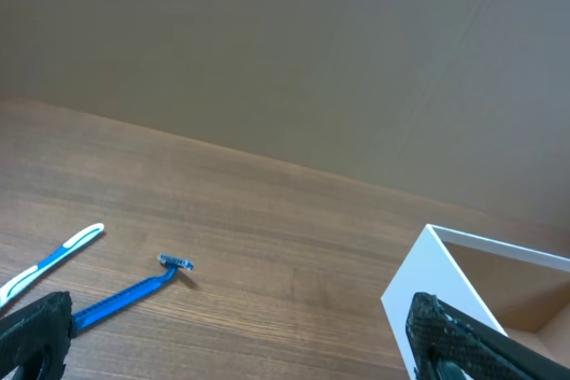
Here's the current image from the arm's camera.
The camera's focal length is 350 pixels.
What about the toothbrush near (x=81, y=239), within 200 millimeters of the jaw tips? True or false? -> False
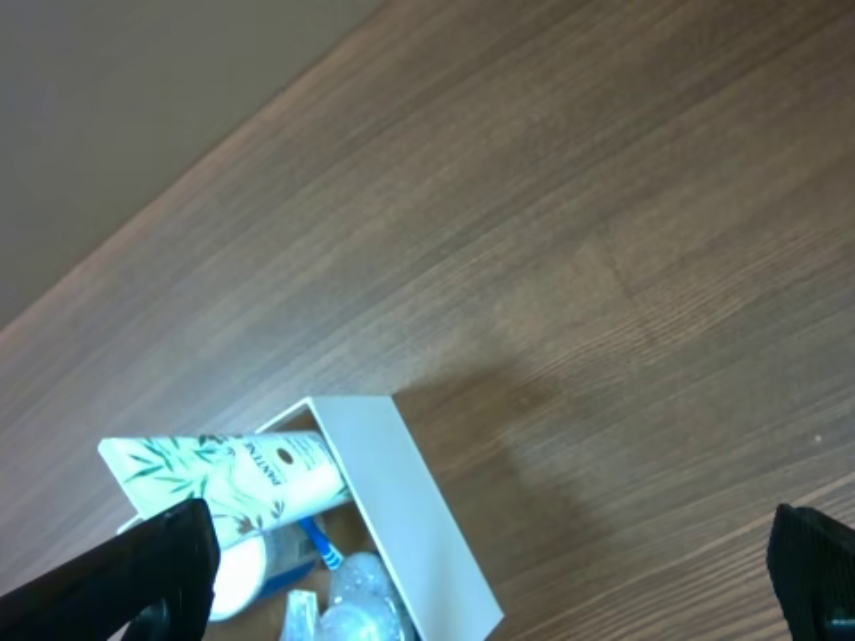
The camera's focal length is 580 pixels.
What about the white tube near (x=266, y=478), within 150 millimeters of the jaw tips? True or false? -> False
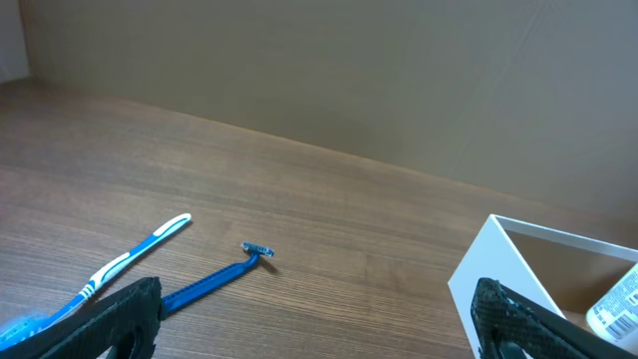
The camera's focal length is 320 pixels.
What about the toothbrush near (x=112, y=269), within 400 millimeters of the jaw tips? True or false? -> True
